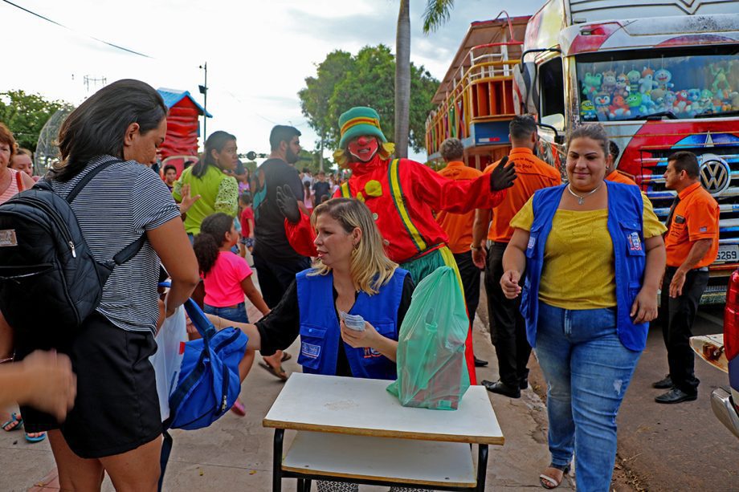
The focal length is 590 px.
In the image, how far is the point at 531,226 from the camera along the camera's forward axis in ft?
9.80

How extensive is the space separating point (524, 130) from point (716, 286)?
10.4 ft

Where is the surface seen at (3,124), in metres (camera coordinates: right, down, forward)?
(-2.39, -0.79, 3.84)

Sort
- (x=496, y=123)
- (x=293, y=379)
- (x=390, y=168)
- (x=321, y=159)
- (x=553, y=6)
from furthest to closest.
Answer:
(x=321, y=159) > (x=496, y=123) > (x=553, y=6) > (x=390, y=168) > (x=293, y=379)

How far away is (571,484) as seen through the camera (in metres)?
3.22

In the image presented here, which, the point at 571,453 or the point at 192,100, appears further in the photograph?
the point at 192,100

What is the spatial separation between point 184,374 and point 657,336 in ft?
18.4

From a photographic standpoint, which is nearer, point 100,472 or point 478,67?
point 100,472

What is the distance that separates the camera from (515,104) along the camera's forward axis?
893 centimetres

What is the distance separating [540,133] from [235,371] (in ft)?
19.8

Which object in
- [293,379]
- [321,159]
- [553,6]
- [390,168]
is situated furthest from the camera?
[321,159]

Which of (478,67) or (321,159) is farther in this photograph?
(321,159)

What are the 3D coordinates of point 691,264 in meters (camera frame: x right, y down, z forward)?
(2.30, 0.13, 4.21)

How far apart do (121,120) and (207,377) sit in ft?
3.13

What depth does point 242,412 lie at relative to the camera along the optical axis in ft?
13.7

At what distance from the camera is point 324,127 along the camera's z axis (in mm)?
48375

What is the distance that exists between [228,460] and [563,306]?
84.7 inches

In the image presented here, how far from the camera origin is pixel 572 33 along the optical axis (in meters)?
6.25

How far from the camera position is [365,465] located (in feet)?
7.07

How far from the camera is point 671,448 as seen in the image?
370 centimetres

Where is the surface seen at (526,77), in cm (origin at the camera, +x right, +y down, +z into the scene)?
(184, -197, 689)

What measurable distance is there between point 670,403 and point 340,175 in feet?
75.7

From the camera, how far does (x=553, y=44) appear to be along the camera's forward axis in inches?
274
